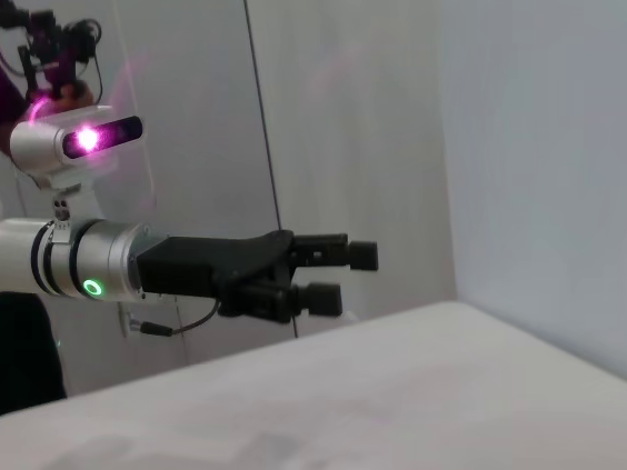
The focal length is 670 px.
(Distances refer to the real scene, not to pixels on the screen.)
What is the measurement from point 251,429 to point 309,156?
1175 millimetres

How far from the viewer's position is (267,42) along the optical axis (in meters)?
1.830

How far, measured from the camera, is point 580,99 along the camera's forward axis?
0.673 metres

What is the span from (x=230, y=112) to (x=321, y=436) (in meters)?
1.442

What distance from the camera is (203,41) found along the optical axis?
1857 mm

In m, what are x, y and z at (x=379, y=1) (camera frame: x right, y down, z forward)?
(0.123, -0.434, 1.264)

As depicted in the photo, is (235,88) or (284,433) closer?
(284,433)

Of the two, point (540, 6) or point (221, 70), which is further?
point (221, 70)

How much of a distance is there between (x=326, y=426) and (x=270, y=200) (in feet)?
4.718

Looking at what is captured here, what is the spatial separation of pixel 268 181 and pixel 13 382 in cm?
93.4

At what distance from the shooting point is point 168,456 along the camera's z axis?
60.2 cm

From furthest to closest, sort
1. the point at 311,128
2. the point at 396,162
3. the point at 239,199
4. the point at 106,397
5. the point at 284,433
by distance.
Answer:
the point at 239,199 → the point at 311,128 → the point at 396,162 → the point at 106,397 → the point at 284,433

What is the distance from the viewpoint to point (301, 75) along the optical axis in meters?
1.669

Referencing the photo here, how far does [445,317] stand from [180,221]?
125.3 centimetres

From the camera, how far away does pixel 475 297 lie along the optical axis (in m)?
0.908

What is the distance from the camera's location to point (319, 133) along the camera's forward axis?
5.404 feet

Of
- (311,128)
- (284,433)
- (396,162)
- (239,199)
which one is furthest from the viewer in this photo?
(239,199)

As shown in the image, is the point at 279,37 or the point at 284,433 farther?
the point at 279,37

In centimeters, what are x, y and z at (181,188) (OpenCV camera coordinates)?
(-38.2, -13.5, 194.9)

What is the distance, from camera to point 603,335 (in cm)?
70.2

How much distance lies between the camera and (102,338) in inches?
77.69

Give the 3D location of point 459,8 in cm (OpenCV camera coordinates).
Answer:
(17.8, -27.6, 83.1)

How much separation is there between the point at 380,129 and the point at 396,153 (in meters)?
0.071
